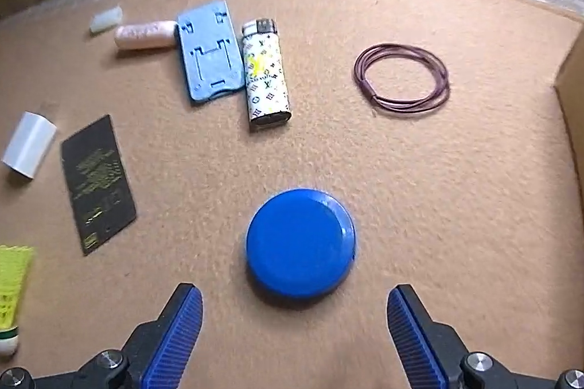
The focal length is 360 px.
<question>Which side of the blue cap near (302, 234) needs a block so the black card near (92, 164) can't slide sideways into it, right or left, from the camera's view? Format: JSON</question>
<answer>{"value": "left"}</answer>
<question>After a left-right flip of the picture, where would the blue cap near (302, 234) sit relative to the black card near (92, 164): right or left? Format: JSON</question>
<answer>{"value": "left"}</answer>
